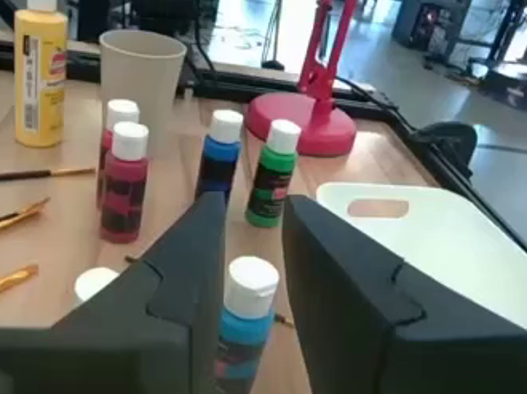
[request] If the yellow bottle at <42, 23> were turned to face toward the blue bottle at <251, 284>, which way would it face in the image, right or left?
[reply] right
[request] Would pushing the yellow bottle at <42, 23> to the left, as seen from the camera, move it toward the red paint bottle at <126, 166>?
[reply] no
[request] In a re-render with exponential distance fog, which would show stronger contrast, the blue bottle at <251, 284> or the yellow bottle at <42, 23>?
[reply] the blue bottle
[request] If the image were flipped horizontally, which would be further left, the blue bottle at <251, 284> or the red paint bottle at <126, 166>?
[reply] the blue bottle
